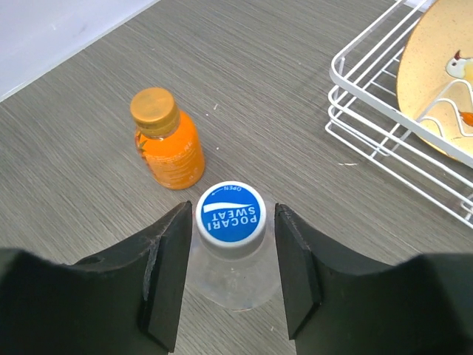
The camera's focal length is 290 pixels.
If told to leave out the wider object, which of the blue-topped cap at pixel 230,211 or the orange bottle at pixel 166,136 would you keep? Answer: The blue-topped cap
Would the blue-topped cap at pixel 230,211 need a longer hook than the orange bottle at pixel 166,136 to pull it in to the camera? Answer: No
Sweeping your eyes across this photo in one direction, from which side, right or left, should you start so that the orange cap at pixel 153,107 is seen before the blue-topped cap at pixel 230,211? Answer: Left
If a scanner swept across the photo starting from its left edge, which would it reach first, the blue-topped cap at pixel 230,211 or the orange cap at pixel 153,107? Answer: The orange cap
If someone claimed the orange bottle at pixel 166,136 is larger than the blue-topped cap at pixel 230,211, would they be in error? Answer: No
